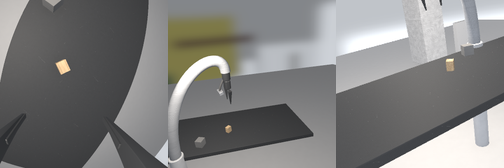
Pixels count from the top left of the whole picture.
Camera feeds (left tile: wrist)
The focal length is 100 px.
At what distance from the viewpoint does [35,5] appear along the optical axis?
256 millimetres

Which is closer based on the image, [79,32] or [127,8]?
[79,32]

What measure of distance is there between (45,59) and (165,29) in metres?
2.209

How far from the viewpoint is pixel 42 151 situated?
39.4 centimetres

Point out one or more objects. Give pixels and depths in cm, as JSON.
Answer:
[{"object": "block", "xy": [62, 66], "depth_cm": 29.5}]

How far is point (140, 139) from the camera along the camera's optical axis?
5.920ft

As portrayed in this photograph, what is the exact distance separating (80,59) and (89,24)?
133mm

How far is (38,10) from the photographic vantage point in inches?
10.46

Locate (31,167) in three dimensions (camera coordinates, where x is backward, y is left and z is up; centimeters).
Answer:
(-40.6, 27.5, -49.0)

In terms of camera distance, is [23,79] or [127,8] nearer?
[23,79]

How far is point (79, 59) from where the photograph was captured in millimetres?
349

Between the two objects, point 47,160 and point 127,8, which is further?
point 47,160

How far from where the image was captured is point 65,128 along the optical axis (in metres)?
0.398

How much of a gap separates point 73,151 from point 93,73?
38.6cm

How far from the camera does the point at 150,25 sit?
123.6 cm

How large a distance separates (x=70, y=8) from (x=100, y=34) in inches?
5.64

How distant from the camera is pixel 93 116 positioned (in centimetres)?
42.2

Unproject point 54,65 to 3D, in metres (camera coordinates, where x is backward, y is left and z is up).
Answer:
(-0.328, 0.095, 0.059)
